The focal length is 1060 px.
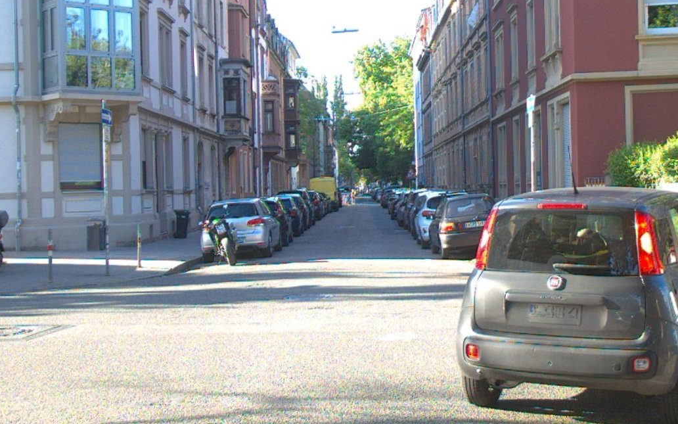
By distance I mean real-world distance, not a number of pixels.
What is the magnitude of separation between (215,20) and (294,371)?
41.7 meters

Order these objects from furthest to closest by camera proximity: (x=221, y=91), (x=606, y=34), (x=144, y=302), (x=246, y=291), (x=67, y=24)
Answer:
(x=221, y=91) → (x=67, y=24) → (x=606, y=34) → (x=246, y=291) → (x=144, y=302)

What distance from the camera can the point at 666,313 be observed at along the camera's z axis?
21.9ft

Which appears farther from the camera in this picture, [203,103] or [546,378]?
[203,103]

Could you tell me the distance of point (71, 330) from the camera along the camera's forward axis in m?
12.1

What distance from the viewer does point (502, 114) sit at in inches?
1554

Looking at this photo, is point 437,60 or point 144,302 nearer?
point 144,302

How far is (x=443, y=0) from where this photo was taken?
6333cm

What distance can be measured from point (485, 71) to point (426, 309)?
3360cm

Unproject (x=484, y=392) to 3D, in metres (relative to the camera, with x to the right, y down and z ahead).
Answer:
(1.02, 1.20, 7.41)

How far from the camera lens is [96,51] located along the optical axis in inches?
1128

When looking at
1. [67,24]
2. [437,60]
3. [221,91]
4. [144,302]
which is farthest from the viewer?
[437,60]

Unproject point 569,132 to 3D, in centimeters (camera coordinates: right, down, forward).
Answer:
(625, -204, 2838)

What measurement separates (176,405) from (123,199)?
919 inches

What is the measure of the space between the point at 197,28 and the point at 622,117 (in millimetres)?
22162

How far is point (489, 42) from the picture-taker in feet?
142

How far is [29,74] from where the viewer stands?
28863 millimetres

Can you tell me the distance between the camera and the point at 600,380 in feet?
22.2

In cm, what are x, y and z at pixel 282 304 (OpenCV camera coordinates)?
(-74, 116, 1417)

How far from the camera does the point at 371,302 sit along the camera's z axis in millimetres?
14062

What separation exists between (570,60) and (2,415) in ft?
70.1

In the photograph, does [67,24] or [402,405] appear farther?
[67,24]

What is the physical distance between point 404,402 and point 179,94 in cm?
3210
